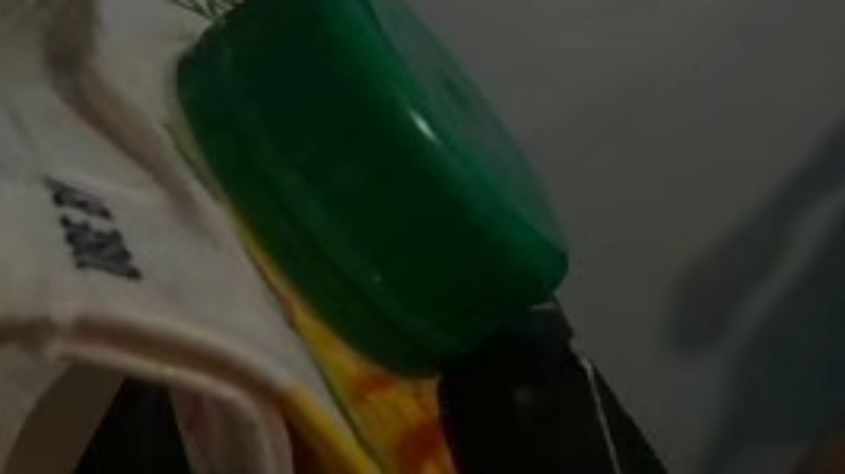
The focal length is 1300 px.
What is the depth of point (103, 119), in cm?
7.5
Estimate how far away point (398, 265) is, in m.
0.074
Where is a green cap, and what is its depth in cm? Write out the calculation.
Position in the image: (357, 151)
Edges: (246, 4), (492, 332)
Apparent size = sqrt((492 - 246)^2 + (332 - 4)^2) = 410 px
Actual size ≈ 2.5 cm
Distance = focal length * actual size / apparent size = 1300 * 2.5 / 410 = 7.9 cm
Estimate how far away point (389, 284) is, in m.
0.074
